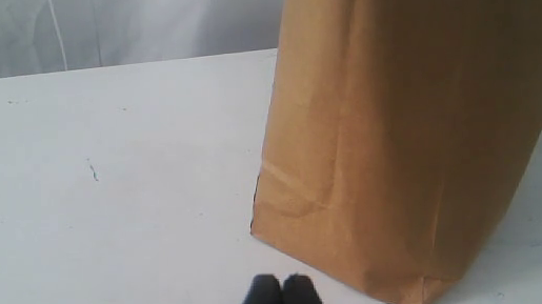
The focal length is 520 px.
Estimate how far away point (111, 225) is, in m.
0.405
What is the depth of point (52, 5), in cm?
66.3
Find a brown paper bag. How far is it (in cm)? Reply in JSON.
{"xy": [422, 53], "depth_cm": 25.2}
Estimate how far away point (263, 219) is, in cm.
37.8
